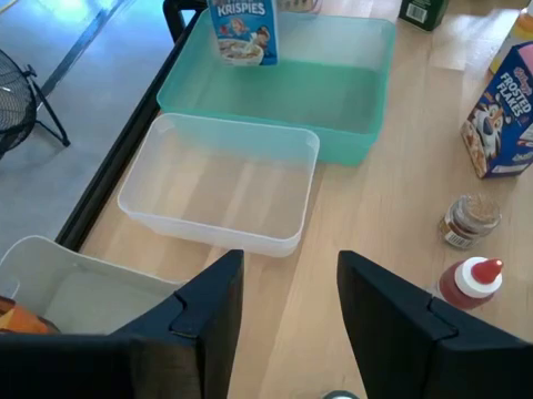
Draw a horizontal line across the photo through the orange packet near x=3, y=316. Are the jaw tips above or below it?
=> above
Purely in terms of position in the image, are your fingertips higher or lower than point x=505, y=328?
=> higher
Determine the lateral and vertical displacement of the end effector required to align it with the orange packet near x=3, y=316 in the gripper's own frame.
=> left by 21.0cm and down by 12.5cm
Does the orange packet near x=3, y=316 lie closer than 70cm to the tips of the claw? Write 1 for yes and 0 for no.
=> 1
